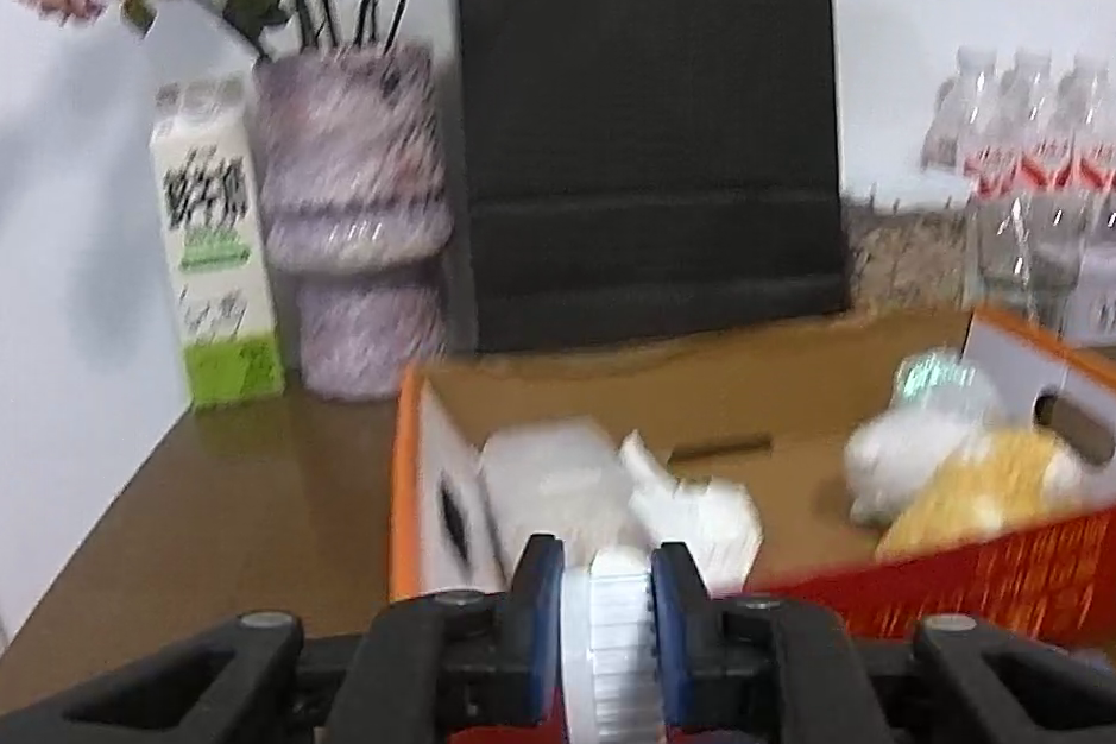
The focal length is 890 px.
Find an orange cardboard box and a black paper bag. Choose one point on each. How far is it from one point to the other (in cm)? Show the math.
Orange cardboard box: at (998, 586), depth ≈ 27.4 cm
Black paper bag: at (648, 128), depth ≈ 58.1 cm
Gap in the image plane ≈ 25.0 cm
Depth gap = 58.1 − 27.4 = 30.7 cm
Straight-line distance = √(gap in the image plane² + depth gap²) = √(25.0² + 30.7²) = 39.6 cm
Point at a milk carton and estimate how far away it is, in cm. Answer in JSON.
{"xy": [215, 258], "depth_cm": 58.6}
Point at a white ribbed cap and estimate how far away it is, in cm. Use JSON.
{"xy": [611, 663], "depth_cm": 12.2}
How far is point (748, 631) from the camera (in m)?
0.103
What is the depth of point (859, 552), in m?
0.391
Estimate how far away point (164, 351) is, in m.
0.703
